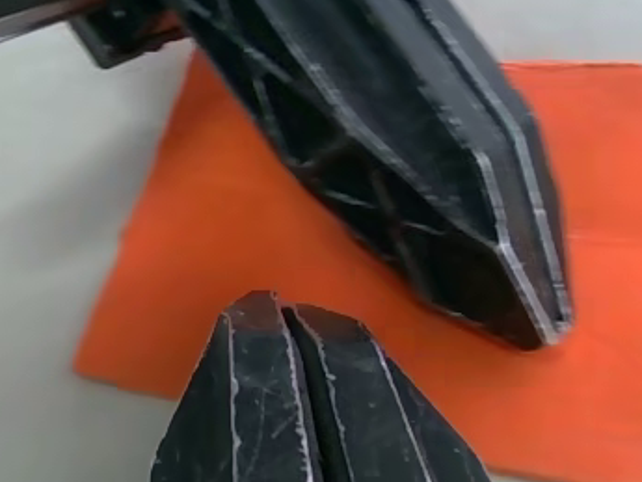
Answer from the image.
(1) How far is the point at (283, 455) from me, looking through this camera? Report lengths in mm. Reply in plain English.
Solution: Its depth is about 64 millimeters.
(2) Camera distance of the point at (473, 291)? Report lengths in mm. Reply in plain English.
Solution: The depth is 101 millimeters.
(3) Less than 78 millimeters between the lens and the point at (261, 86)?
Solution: No
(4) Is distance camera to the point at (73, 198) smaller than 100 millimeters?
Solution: No
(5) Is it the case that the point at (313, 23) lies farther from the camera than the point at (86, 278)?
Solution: No
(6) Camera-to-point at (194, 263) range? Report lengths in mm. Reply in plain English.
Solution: About 117 millimeters from the camera.
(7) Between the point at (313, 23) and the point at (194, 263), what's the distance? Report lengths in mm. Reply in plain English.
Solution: That's roughly 43 millimeters.
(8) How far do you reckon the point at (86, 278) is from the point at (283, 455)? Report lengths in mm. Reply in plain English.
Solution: The distance is about 67 millimeters.
